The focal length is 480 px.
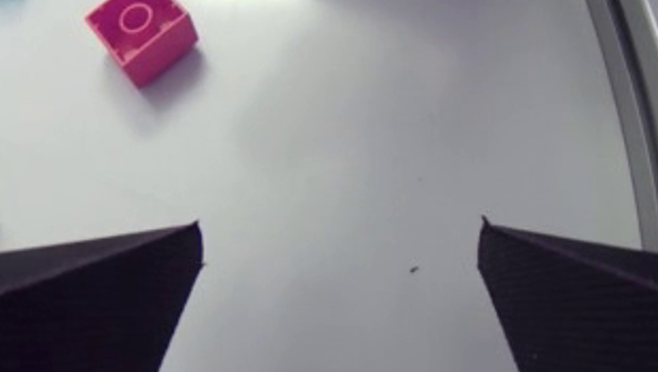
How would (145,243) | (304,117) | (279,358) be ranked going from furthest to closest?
(304,117), (279,358), (145,243)

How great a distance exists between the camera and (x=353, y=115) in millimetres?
177

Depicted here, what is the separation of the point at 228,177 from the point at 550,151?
0.12 meters

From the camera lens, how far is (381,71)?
0.18m

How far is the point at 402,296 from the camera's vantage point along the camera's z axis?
161 mm

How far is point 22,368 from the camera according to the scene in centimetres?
5.0

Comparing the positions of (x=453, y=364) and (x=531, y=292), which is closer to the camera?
(x=531, y=292)

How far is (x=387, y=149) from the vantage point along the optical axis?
0.17m

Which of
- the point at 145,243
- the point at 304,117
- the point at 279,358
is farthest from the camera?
the point at 304,117

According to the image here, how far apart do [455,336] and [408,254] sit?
1.33 inches

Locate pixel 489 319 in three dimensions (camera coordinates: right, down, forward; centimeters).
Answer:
(5.6, 4.9, 15.9)

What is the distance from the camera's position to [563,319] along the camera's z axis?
7.3cm

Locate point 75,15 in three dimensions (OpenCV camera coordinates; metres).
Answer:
(-0.116, -0.073, 0.186)

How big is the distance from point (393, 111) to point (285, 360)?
3.85 inches

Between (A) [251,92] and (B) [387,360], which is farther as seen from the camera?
(A) [251,92]

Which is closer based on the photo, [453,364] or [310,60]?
[453,364]

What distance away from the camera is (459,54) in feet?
0.61

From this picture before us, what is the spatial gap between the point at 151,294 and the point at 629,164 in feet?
0.60

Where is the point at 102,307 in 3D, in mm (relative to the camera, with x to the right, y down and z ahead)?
(-36, 21, 70)

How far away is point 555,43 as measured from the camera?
0.19 meters

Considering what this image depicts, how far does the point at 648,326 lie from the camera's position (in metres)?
0.05

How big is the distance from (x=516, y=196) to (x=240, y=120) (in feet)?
0.35

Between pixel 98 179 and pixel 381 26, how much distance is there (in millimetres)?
127
